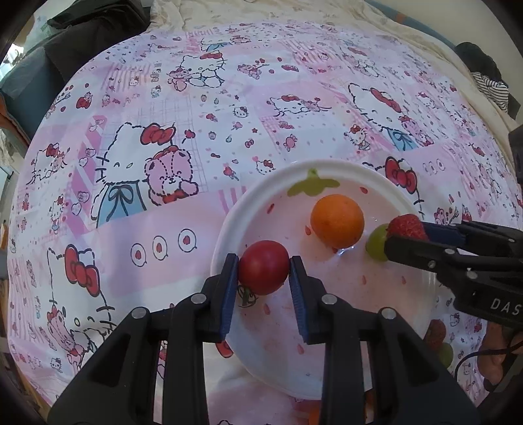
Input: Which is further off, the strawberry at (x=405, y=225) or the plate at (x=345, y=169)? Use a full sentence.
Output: Of the pair the strawberry at (x=405, y=225) and the plate at (x=345, y=169), the one farther out is the plate.
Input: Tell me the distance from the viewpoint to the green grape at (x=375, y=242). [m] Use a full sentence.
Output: Along the camera's viewing axis, the green grape at (x=375, y=242) is 0.151 m out.
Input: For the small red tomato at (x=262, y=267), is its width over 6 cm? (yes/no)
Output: no
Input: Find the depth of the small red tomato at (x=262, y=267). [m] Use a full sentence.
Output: From the viewpoint of this photo, the small red tomato at (x=262, y=267) is 0.106 m away.
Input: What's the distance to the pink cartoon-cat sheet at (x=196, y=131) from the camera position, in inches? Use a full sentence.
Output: The z-distance from the camera to the pink cartoon-cat sheet at (x=196, y=131) is 7.4 in.
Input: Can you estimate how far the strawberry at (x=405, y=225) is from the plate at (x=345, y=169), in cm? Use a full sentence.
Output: Taking depth into account, the plate at (x=345, y=169) and the strawberry at (x=405, y=225) are 7.9 cm apart.
